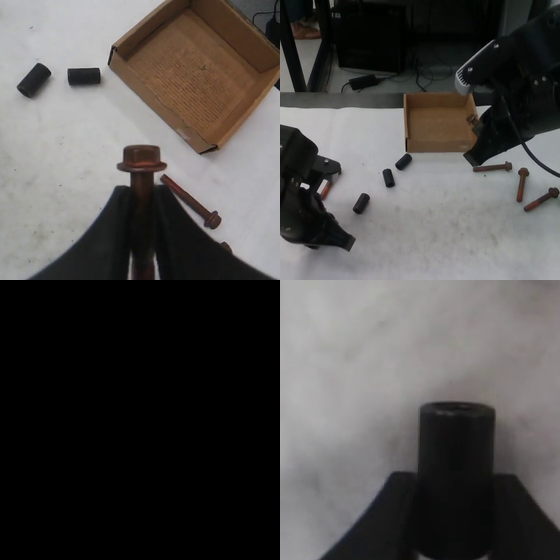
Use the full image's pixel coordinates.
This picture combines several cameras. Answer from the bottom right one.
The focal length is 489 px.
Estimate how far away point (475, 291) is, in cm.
12.5
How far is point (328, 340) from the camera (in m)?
0.124
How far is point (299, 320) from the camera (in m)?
0.123
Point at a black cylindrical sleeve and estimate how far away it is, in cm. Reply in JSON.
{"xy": [457, 478], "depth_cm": 10.7}
